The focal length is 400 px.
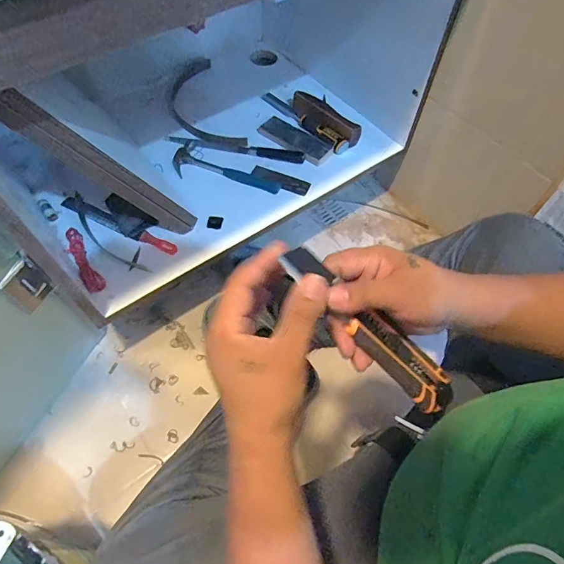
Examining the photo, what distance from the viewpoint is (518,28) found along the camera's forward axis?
731 millimetres

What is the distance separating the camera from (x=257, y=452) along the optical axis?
26.3 centimetres

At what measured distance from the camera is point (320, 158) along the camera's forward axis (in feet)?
3.019

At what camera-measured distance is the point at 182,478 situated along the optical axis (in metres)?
0.496

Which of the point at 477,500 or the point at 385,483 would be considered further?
the point at 385,483

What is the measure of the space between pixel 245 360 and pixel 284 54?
1.106 meters

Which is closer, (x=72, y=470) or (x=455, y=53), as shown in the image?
(x=72, y=470)

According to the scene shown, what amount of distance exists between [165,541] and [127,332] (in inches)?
20.64

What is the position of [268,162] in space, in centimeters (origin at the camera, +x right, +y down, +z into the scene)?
(-3.1, -27.3, 90.9)

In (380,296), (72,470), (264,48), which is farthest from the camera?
(264,48)

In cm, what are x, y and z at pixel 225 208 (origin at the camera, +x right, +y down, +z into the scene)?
(-11.9, -15.6, 84.3)

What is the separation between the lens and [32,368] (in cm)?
81.5

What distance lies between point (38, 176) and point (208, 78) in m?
0.570

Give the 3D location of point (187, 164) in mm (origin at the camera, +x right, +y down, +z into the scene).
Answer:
(-212, -262, 894)

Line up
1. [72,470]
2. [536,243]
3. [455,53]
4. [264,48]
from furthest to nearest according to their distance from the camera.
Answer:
[264,48] > [455,53] > [72,470] > [536,243]

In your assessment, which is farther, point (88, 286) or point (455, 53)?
point (455, 53)

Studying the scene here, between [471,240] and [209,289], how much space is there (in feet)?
1.813

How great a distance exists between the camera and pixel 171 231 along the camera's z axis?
0.809m

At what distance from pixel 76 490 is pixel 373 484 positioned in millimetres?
567

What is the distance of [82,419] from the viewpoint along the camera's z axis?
779mm

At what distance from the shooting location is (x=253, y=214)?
33.09 inches

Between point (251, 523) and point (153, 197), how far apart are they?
0.566 meters

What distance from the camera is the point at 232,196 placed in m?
0.862
